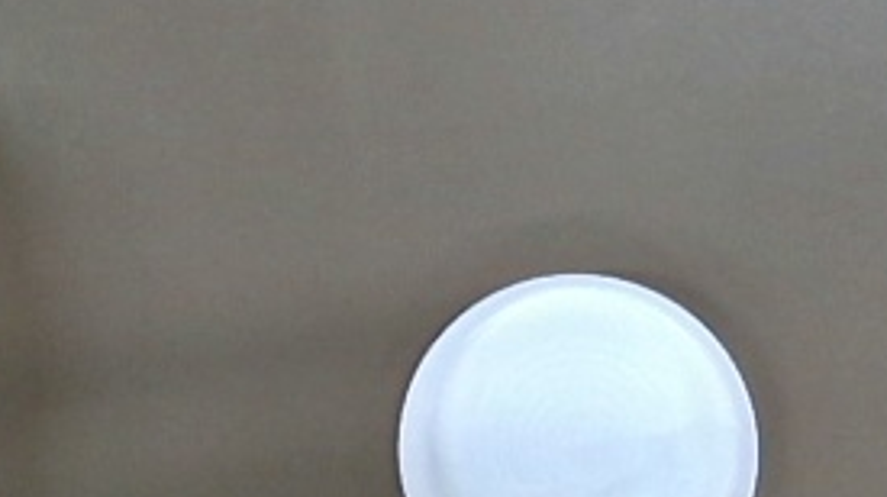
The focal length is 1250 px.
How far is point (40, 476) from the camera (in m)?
0.670
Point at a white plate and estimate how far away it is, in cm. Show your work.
Position in the image: (578, 405)
Opposite edges: (401, 450), (756, 450)
Apparent size = 756 - 401 = 355 px
Actual size: about 18.3 cm
Distance = focal length * actual size / apparent size = 1250 * 18.3 / 355 = 64.4 cm
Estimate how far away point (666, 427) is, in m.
0.648
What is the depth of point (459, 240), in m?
0.652
